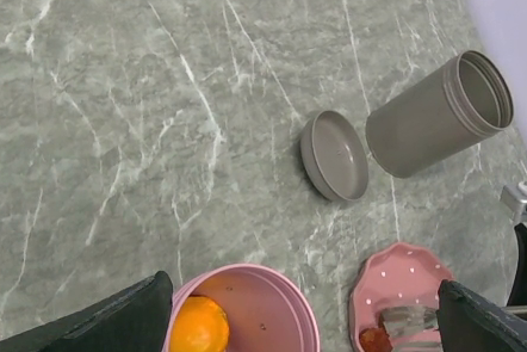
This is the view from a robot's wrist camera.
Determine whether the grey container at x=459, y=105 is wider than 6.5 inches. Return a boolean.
false
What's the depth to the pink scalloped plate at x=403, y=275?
58.8 centimetres
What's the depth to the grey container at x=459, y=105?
51.7 centimetres
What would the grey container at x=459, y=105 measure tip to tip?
18.3 centimetres
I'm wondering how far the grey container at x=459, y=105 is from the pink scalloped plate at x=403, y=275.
21.3 centimetres
